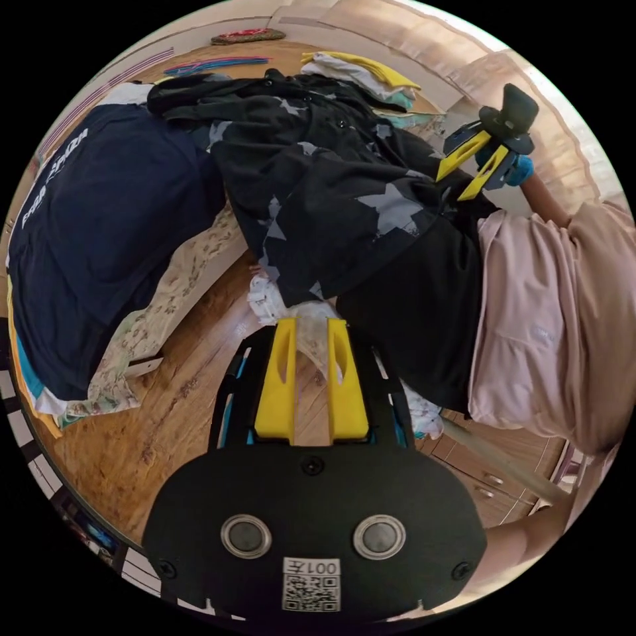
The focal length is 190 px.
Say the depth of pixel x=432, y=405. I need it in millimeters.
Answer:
I'd estimate 312 millimeters.
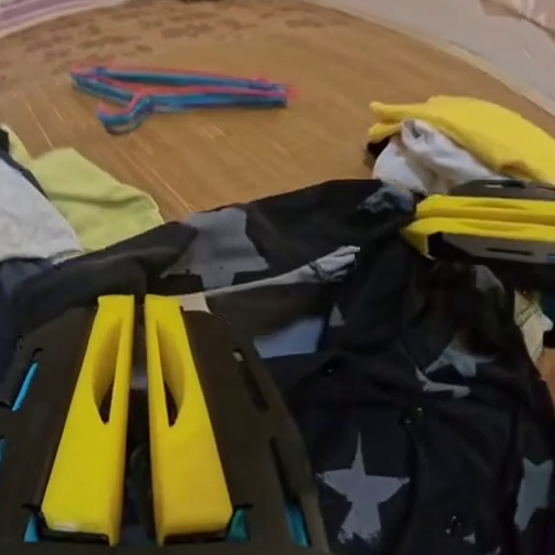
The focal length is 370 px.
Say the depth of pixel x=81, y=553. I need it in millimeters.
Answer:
I'd estimate 40 millimeters.
